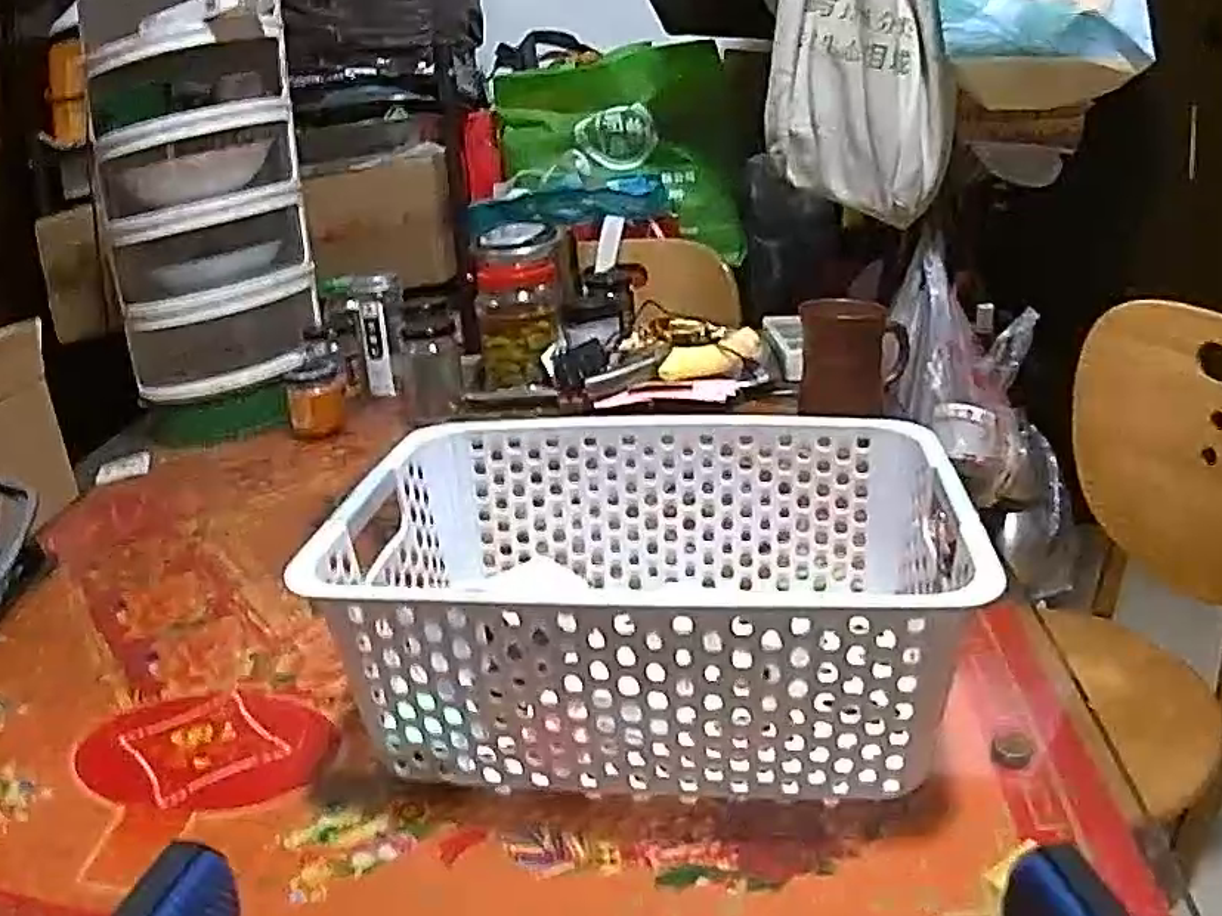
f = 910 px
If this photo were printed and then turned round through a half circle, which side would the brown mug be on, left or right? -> left
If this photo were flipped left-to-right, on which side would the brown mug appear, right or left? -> left
